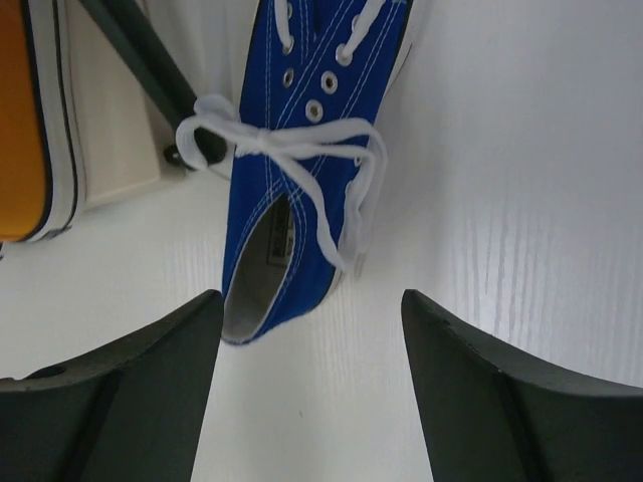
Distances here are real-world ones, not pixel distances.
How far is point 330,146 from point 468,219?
0.102 m

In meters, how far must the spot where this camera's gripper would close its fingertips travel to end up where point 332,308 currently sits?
0.108

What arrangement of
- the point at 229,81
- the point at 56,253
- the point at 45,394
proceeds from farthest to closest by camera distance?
the point at 56,253, the point at 229,81, the point at 45,394

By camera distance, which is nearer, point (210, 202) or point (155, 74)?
point (155, 74)

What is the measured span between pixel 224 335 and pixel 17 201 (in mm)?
150

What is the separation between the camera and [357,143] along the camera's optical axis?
178 millimetres

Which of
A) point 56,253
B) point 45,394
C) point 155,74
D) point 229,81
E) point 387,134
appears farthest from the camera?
point 56,253

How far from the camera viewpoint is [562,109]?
8.11 inches

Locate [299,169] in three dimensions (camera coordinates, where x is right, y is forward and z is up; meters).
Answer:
(-0.009, 0.171, 0.033)

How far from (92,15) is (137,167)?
3.46 inches

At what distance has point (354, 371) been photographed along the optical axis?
0.843 ft

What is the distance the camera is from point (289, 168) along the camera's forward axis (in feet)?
0.557

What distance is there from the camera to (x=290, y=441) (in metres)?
0.277

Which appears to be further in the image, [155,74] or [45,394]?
[155,74]

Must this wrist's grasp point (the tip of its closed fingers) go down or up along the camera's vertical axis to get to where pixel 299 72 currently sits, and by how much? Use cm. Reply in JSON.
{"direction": "up", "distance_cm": 10.0}

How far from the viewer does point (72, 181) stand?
24.6 centimetres

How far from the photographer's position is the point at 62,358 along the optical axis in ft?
1.059

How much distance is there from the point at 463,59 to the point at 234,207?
0.489ft

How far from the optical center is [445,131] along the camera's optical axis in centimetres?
22.2

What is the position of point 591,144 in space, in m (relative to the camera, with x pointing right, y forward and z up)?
(0.142, 0.205, 0.053)

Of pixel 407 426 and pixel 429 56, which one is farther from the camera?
pixel 407 426

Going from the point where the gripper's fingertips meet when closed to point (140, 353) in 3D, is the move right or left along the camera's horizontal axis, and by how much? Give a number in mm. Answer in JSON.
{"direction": "left", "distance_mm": 35}

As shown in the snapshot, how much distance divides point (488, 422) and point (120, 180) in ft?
0.821

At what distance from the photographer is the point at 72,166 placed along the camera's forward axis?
0.808 ft

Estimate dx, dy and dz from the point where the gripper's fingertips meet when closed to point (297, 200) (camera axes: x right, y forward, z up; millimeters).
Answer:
(-7, 31, 40)

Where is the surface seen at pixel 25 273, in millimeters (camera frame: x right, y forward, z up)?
(-243, 320, -24)

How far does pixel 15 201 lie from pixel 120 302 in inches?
4.14
